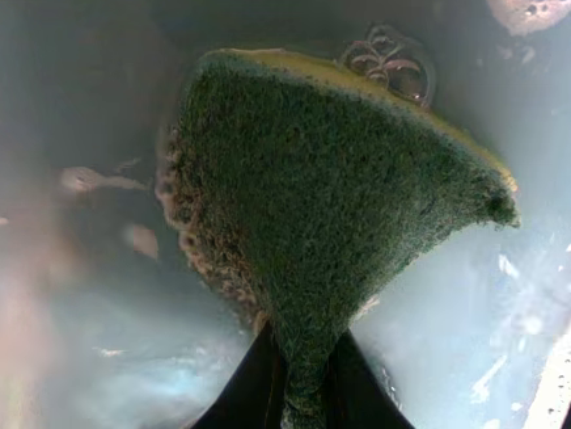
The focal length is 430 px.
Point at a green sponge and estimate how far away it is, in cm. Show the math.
Pixel: (325, 180)
Edges: (186, 90), (386, 283)
Apparent span = √((386 − 186)² + (283 − 90)²) = 278 px
Real span ≈ 5.2 cm
Distance = focal length × real span / apparent span = 430 × 5.2 / 278 = 8.0 cm
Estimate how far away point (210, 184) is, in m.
0.082
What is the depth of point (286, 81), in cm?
7.3
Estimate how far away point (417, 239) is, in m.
0.082
